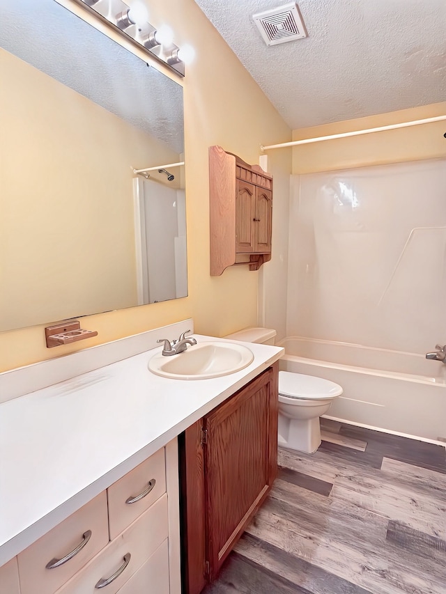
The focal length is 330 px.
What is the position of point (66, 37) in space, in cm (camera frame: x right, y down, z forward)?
(-55, -91, 115)

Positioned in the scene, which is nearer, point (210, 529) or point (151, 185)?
point (210, 529)

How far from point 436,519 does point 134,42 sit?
2583 millimetres

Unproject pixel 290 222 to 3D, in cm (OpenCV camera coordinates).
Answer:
(65, -72, 320)

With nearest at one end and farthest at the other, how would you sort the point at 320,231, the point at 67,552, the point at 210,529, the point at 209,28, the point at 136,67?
1. the point at 67,552
2. the point at 210,529
3. the point at 136,67
4. the point at 209,28
5. the point at 320,231

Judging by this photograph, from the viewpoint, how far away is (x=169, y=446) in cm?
92

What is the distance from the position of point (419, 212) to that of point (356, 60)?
1254 millimetres

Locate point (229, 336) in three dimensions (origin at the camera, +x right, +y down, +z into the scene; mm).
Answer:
(43, 260, 2154)

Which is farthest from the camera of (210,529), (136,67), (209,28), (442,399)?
(442,399)

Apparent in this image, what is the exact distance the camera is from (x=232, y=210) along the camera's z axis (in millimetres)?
1845

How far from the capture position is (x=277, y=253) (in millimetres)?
2957

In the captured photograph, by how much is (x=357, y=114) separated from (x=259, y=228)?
1430mm

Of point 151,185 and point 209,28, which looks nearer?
point 151,185

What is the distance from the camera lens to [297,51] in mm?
1996

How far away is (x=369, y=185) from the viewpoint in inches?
111

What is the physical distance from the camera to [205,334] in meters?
1.97

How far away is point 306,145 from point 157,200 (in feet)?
6.71

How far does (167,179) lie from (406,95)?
77.8 inches

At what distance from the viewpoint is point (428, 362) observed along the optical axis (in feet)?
8.84

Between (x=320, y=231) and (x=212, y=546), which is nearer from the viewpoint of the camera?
(x=212, y=546)

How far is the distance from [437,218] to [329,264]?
89 centimetres

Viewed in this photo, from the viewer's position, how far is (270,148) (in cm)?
243

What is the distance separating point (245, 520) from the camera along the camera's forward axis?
4.60 ft
